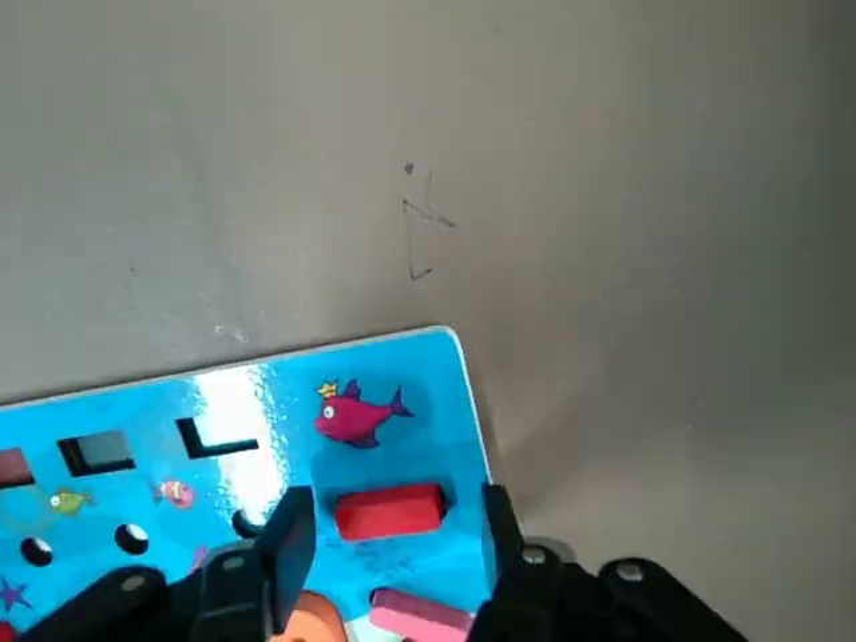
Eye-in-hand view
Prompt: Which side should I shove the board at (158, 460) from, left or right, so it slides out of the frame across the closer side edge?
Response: Right.

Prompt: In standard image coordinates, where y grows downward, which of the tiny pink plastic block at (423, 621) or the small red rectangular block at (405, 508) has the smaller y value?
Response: The small red rectangular block.

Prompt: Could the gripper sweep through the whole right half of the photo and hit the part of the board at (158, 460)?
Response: No.

